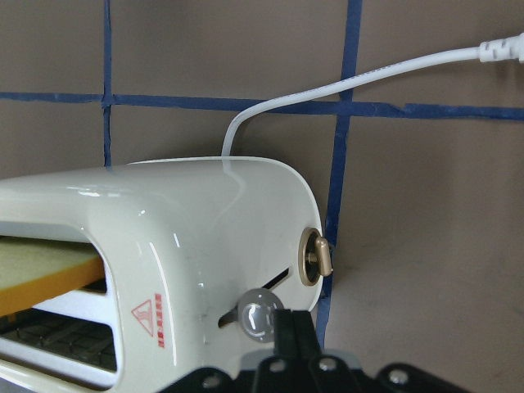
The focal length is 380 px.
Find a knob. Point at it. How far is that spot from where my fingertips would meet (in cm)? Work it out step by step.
Where the fingertips would meet: at (292, 336), depth: about 16.0 cm
Knob: at (260, 315), depth: about 16.4 cm
Forward = object depth - fingertip depth = 16.4 - 16.0 = 0.4 cm
Right of the fingertips: about -1.3 cm
Down from the fingertips: about -0.7 cm
Distance = sqrt(forward^2 + right^2 + down^2) = sqrt(0.4^2 + (-1.3)^2 + (-0.7)^2) = 1.5 cm
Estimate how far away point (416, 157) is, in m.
0.259
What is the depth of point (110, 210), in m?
0.170
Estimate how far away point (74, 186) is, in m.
0.185
